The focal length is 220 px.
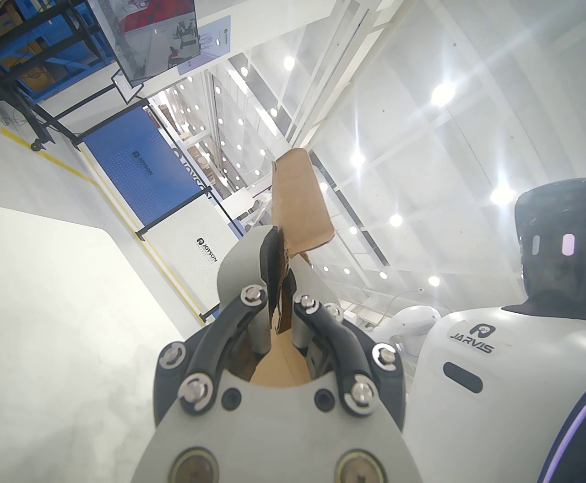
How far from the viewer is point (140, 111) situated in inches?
113.80

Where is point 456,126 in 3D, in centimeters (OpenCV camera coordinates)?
(239.6, -160.6, 281.2)

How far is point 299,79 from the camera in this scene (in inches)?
154.94

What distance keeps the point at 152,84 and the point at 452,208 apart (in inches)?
191.31

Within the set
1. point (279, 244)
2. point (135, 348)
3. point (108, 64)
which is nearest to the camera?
point (279, 244)

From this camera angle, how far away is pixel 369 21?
2.368 meters

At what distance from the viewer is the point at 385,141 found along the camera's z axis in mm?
3750

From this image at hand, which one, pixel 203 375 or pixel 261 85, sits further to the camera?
pixel 261 85

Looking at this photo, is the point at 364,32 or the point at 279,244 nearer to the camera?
the point at 279,244

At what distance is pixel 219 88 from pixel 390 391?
22.193ft

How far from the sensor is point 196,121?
605.4 cm

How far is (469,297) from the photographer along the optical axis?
4.335 m

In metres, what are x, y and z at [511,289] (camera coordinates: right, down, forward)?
(4.042, 0.767, 3.547)

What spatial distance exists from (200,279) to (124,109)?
8.395ft

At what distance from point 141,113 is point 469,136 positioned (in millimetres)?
4466

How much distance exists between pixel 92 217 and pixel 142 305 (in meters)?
2.059

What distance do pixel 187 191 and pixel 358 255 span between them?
16.382ft

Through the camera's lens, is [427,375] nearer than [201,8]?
Yes

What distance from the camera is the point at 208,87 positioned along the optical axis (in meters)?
5.207

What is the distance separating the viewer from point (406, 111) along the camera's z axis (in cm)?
318.9

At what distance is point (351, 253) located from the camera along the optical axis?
6510 mm

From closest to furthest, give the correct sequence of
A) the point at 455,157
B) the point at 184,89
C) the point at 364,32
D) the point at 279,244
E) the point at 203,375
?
the point at 203,375
the point at 279,244
the point at 364,32
the point at 455,157
the point at 184,89

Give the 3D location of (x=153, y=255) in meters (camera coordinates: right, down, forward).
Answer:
(-1.656, 0.139, 2.834)
